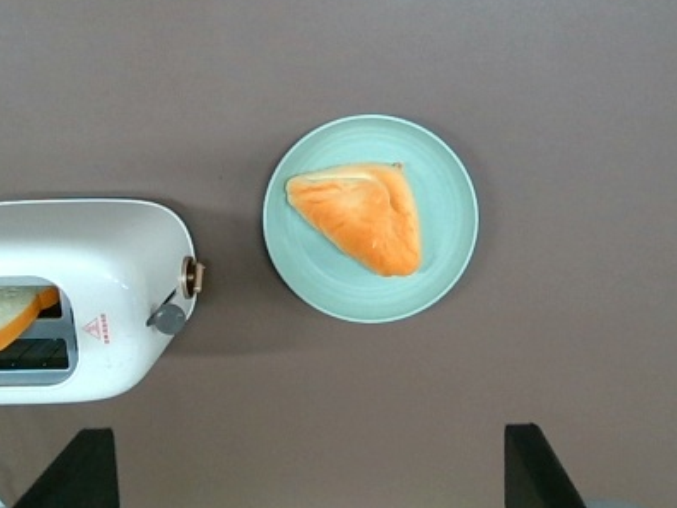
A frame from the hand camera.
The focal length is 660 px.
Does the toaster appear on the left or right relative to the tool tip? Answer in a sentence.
Aligning the TCP with the toaster requires a shift to the left.
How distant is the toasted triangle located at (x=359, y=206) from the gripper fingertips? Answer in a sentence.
The Euclidean distance from the gripper fingertips to the toasted triangle located at (x=359, y=206) is 43.0 centimetres.
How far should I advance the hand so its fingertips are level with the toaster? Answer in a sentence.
Along where the gripper points, the separation between its tips and the toaster is 33.9 centimetres.
